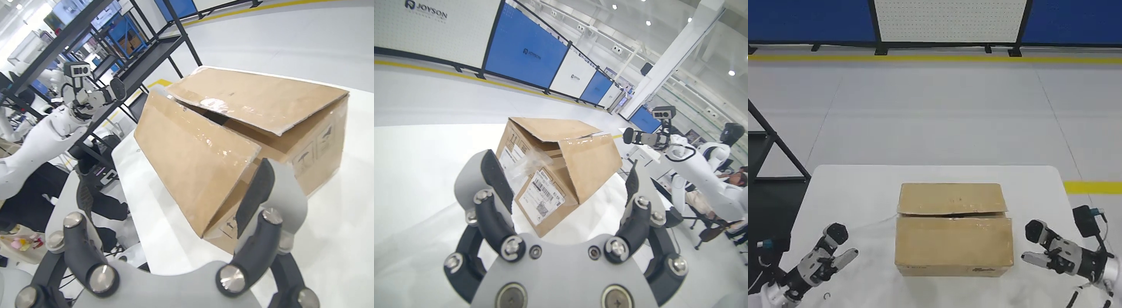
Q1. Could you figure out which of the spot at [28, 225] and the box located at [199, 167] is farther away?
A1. The spot at [28, 225]

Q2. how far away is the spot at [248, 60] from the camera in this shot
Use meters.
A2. Approximately 1.72 meters

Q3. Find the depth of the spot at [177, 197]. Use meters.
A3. Approximately 0.24 meters

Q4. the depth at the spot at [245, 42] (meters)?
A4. Approximately 1.94 meters

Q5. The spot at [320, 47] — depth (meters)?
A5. Approximately 1.31 meters

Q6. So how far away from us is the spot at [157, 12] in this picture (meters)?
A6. Approximately 3.47 meters

